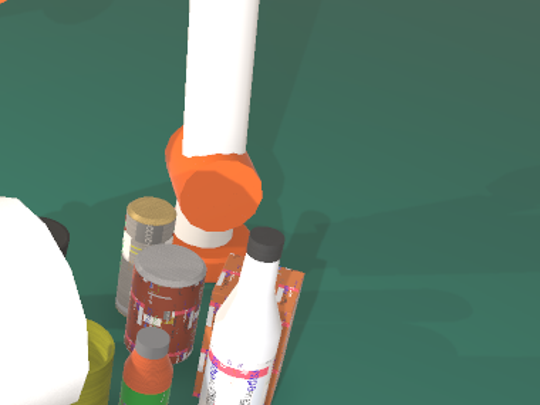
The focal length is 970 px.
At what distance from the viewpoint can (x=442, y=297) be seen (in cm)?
121.2

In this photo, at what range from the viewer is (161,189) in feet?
4.307

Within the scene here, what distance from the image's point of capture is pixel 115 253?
1.163m

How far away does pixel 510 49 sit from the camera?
2.028m

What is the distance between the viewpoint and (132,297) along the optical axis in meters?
0.977

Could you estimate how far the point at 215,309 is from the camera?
0.916m

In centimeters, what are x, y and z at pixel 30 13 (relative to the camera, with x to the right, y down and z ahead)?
(-44.7, -35.6, 178.4)

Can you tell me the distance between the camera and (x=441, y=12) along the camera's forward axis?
2.164 metres

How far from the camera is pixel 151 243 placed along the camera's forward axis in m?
1.004

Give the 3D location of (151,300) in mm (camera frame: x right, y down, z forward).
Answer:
(-117, 98, 958)

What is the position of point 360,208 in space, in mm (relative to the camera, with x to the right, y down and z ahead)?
(123, 8, 1366)

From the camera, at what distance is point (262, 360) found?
0.857 metres
